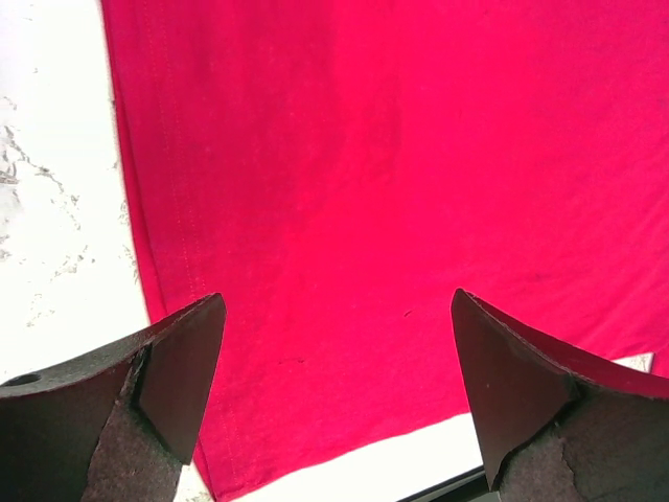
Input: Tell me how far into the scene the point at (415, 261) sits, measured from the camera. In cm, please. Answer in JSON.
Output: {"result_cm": 26.4}
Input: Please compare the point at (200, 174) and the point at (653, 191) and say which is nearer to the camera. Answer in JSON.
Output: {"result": "point at (200, 174)"}
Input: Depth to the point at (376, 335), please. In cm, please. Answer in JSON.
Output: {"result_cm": 26.9}
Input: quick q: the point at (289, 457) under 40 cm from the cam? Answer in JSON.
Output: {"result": true}
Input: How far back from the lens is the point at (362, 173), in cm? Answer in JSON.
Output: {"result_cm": 23.4}
